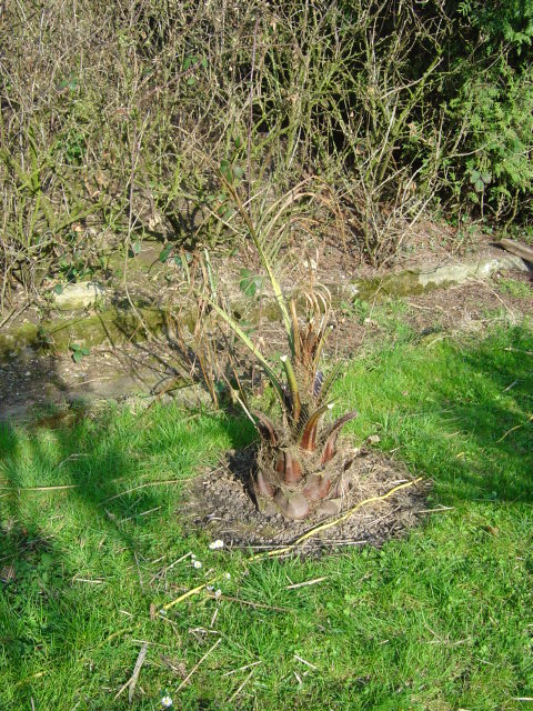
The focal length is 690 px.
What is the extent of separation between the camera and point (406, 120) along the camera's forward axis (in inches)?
285

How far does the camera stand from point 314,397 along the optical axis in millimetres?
3510

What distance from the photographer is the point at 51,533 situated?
3434 mm

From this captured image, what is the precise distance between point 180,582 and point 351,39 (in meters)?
5.02

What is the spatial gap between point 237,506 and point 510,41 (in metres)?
5.09

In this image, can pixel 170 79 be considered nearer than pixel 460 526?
No

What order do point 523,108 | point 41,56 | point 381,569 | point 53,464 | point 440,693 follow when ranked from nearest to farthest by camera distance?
point 440,693, point 381,569, point 53,464, point 41,56, point 523,108

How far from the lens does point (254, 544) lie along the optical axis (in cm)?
342

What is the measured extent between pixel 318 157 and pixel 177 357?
258 centimetres

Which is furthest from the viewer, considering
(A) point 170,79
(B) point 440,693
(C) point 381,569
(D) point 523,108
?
(D) point 523,108

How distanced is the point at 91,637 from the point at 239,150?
358 cm

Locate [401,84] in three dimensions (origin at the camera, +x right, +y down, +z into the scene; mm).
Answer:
(1291, -2588, 6582)

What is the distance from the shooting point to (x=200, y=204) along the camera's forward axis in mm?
5465

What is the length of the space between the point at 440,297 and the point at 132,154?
3.22 m

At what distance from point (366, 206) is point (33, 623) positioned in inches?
186

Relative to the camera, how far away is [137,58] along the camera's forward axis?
5336 millimetres

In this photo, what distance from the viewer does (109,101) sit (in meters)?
5.25

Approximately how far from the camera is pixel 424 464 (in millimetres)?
4004

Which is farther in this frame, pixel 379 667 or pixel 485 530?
pixel 485 530

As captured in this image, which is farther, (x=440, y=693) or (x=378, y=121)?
(x=378, y=121)

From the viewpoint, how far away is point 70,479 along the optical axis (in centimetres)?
378

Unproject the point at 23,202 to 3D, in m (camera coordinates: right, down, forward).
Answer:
(-1.82, -1.15, 5.16)

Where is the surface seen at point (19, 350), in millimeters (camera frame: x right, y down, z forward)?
(-1834, -37, 5105)
